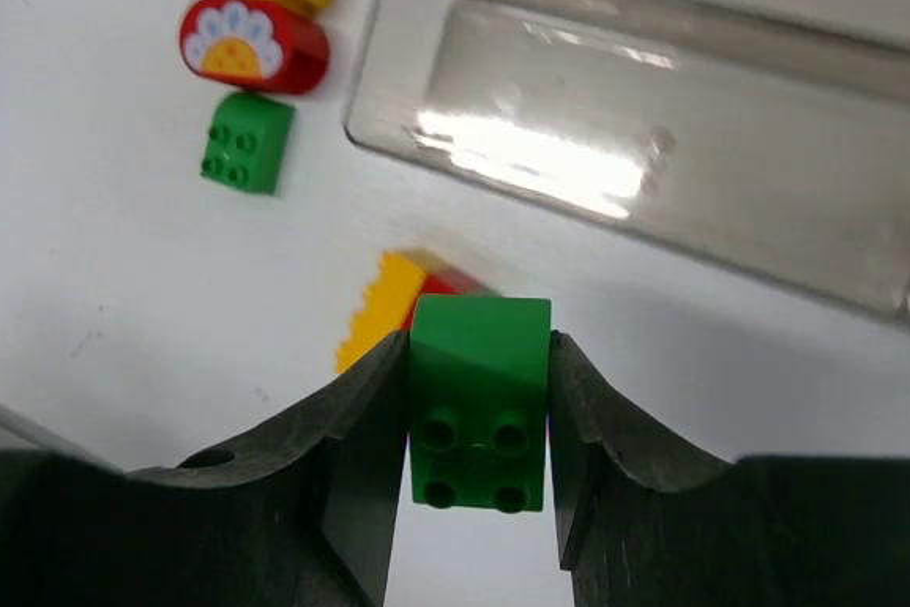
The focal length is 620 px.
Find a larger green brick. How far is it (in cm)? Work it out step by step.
Pixel: (477, 347)
Endpoints: (472, 507), (481, 297)
Apparent size = √((481 − 472)² + (507 − 297)²) = 210 px
Real size ≈ 4.8 cm
Distance = focal length × real size / apparent size = 620 × 4.8 / 210 = 14.2 cm
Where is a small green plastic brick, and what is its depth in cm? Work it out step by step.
Pixel: (248, 130)
Endpoints: (235, 189), (257, 97)
Apparent size = √((257 − 235)² + (189 − 97)²) = 95 px
Real size ≈ 4.7 cm
Distance = focal length × real size / apparent size = 620 × 4.7 / 95 = 30.7 cm
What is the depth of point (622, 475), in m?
0.066
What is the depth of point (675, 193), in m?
0.263
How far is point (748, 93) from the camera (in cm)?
25.2
